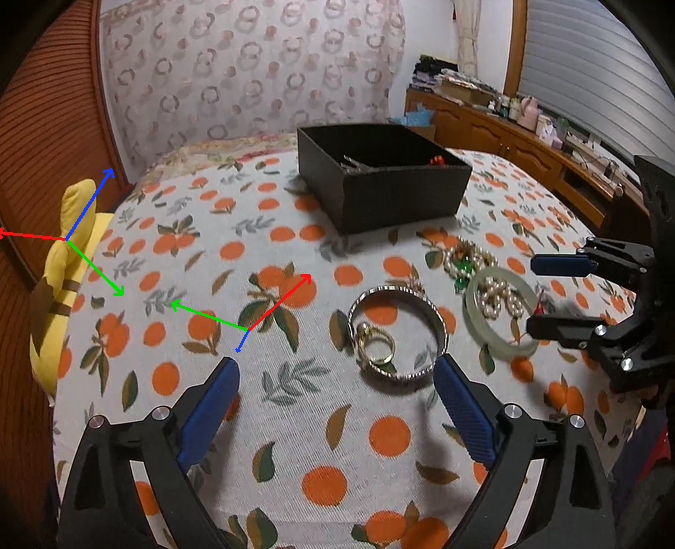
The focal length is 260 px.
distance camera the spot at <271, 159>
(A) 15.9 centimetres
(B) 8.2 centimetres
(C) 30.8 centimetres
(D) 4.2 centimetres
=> (C) 30.8 centimetres
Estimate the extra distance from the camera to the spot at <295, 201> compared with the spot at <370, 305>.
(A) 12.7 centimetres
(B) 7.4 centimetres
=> (B) 7.4 centimetres
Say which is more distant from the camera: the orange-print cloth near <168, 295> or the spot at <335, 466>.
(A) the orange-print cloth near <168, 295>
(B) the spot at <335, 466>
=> (A) the orange-print cloth near <168, 295>
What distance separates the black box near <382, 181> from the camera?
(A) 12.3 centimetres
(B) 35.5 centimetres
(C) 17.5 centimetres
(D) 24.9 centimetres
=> (C) 17.5 centimetres
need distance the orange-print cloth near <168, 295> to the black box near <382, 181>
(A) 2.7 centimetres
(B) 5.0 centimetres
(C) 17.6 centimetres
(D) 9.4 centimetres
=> (C) 17.6 centimetres
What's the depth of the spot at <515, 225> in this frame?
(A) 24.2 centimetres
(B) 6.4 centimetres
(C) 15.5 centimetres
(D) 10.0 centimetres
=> (A) 24.2 centimetres
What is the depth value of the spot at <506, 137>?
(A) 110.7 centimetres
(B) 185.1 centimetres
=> (A) 110.7 centimetres
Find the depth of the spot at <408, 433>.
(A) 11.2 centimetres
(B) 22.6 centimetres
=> (A) 11.2 centimetres
